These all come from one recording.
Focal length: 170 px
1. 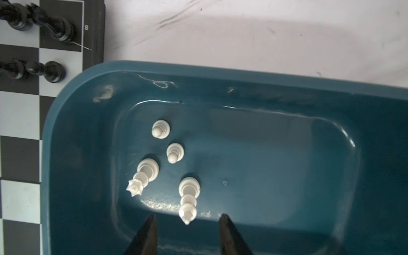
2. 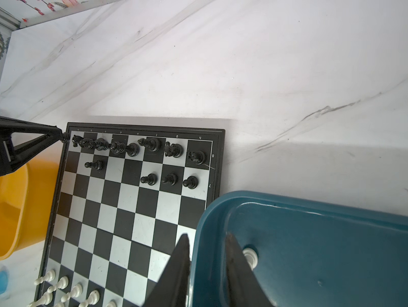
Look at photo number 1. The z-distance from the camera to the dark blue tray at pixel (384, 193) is 0.15 metres.
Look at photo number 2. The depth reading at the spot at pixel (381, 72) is 0.18 metres.
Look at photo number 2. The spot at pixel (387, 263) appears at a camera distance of 0.17 metres.
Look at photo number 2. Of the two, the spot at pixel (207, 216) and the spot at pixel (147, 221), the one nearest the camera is the spot at pixel (207, 216).
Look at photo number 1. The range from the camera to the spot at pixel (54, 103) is 0.09 metres.
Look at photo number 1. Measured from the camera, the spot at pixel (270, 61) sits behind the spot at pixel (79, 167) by 0.04 metres.
